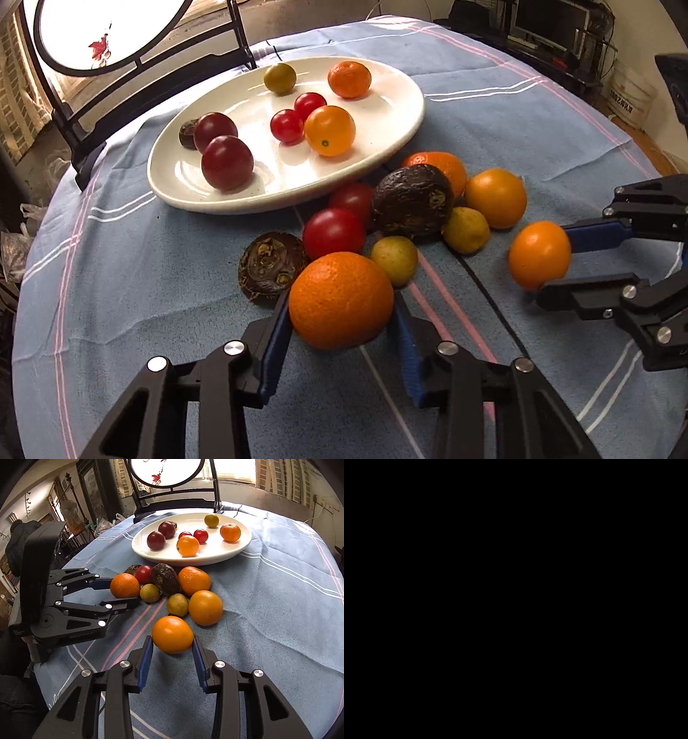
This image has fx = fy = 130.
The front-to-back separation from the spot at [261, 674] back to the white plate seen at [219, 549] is 160 millimetres.
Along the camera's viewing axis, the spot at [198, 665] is 89 millimetres out.
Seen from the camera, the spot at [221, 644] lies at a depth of 130 millimetres.
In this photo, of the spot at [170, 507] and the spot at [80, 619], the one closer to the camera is the spot at [80, 619].
